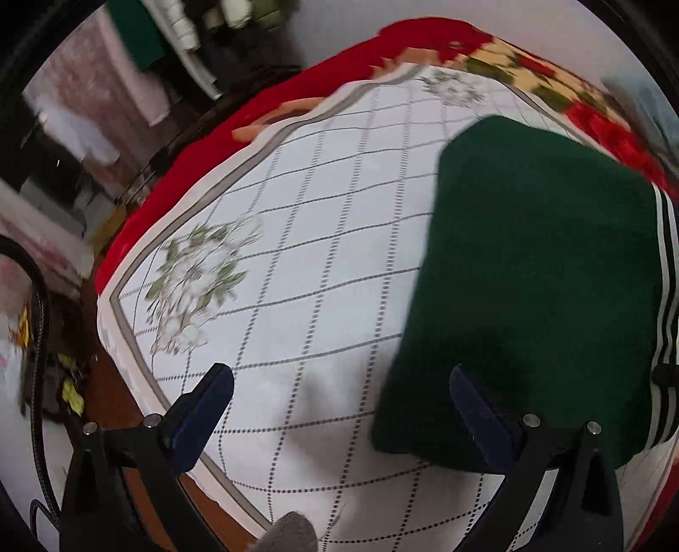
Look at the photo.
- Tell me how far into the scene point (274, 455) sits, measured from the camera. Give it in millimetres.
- approx. 196 mm
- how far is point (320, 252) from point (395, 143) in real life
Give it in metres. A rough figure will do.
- approx. 0.21 m
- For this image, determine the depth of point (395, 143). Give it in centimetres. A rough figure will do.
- approx. 33 cm
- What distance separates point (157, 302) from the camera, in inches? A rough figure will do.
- approx. 10 in
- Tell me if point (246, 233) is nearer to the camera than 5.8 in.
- no
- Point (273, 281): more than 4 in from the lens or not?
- yes
